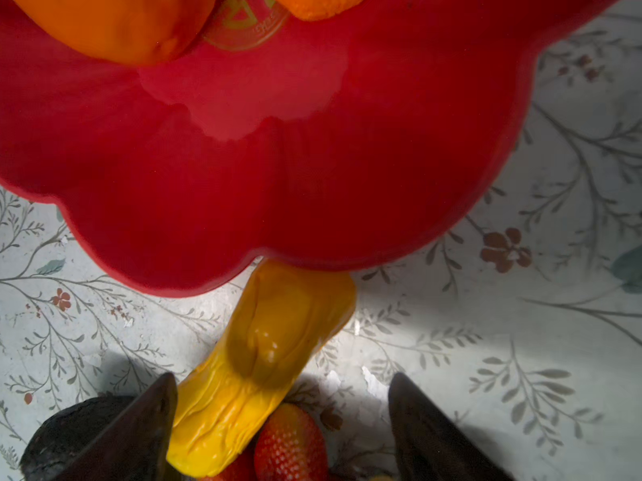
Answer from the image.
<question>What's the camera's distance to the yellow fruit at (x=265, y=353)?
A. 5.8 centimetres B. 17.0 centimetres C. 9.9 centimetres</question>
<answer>C.</answer>
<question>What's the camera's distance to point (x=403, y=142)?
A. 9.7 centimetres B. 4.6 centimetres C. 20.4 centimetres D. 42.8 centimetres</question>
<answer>A.</answer>
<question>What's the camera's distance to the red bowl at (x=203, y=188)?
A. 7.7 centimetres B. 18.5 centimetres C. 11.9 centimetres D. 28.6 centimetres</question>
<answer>C.</answer>
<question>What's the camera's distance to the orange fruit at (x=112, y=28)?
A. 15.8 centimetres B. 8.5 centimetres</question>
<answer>B.</answer>
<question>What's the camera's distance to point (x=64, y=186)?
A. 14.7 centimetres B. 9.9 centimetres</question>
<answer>B.</answer>
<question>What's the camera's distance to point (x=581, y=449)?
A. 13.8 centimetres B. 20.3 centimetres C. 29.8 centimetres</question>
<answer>A.</answer>
